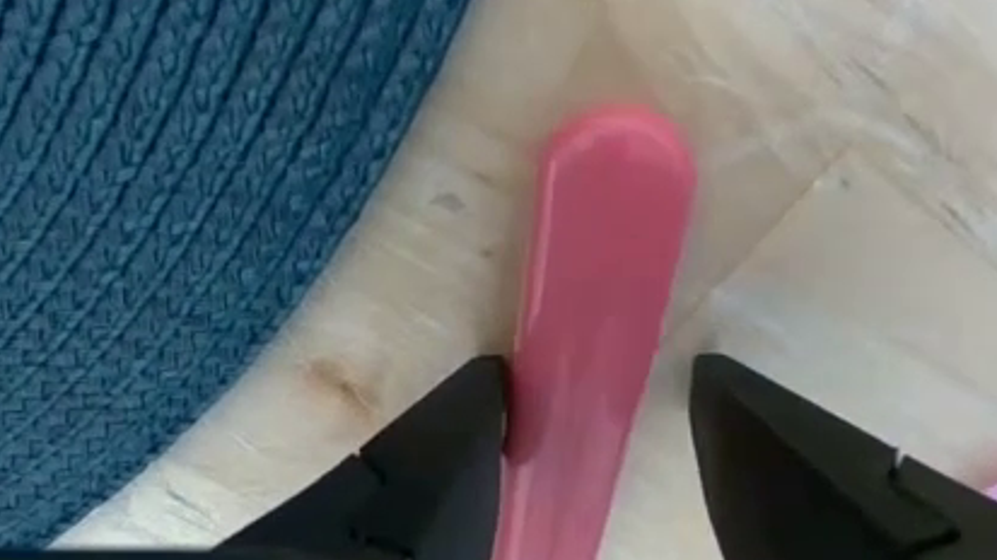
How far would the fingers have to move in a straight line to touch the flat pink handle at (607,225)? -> Approx. 2.8 centimetres
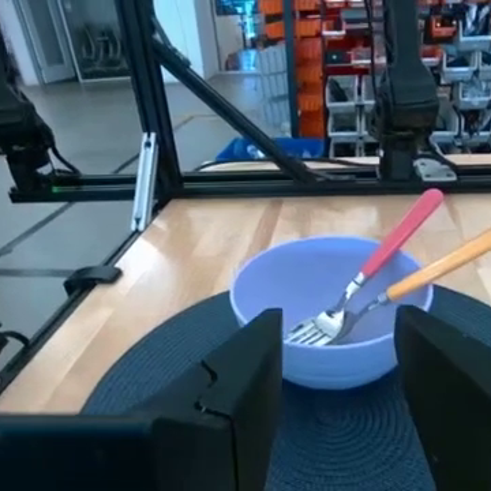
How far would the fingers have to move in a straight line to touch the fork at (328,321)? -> Approx. 25.3 centimetres
